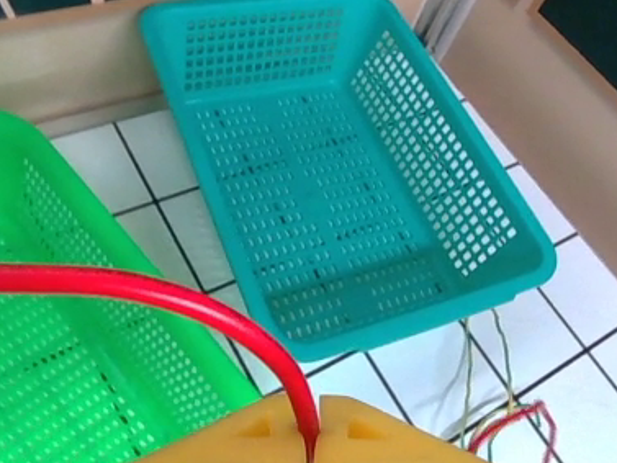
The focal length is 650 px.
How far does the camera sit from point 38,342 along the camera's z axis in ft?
1.603

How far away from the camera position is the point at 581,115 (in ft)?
2.322

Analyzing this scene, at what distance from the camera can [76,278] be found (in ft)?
0.240

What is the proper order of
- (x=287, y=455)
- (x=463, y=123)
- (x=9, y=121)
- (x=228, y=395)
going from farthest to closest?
(x=463, y=123) > (x=9, y=121) > (x=228, y=395) > (x=287, y=455)

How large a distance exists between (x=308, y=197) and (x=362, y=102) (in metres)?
0.141

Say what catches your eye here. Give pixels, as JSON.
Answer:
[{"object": "red cable", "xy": [28, 277]}]

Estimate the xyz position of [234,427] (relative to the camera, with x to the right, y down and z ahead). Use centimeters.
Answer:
(-0.9, 2.5, 8.2)

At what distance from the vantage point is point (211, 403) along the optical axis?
0.429 metres

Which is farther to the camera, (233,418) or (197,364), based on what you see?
(197,364)

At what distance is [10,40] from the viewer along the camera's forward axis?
52.4cm

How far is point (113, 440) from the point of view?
46.7 centimetres

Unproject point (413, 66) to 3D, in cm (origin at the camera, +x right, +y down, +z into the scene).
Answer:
(10.2, -16.2, 62.7)

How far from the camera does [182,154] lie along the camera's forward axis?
617 millimetres

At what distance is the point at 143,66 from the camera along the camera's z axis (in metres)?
0.630

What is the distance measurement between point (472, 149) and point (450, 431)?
0.242 meters

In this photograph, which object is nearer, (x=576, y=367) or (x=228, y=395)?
(x=228, y=395)

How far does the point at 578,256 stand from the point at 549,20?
260mm
